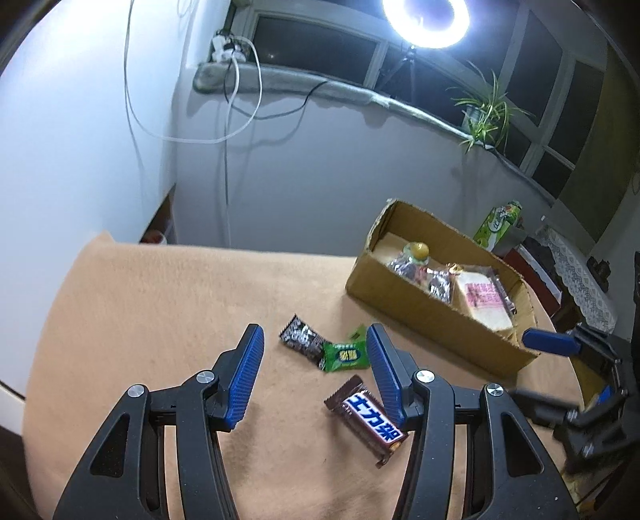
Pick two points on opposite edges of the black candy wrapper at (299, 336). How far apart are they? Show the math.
Physical size ≈ 4.0 cm
Endpoints: (286, 326), (323, 354)
Apparent size = √((323 − 286)² + (354 − 326)²) = 46 px
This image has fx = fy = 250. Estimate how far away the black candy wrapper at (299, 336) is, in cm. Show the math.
Depth = focal length × physical size ÷ apparent size = 250 × 4.0 ÷ 46 = 21.7 cm
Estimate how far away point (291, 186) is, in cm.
64.9
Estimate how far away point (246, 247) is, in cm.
77.3
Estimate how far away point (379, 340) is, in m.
0.103
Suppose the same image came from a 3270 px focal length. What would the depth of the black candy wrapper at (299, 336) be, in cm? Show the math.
Depth = focal length × physical size ÷ apparent size = 3270 × 4.0 ÷ 46 = 284.3 cm
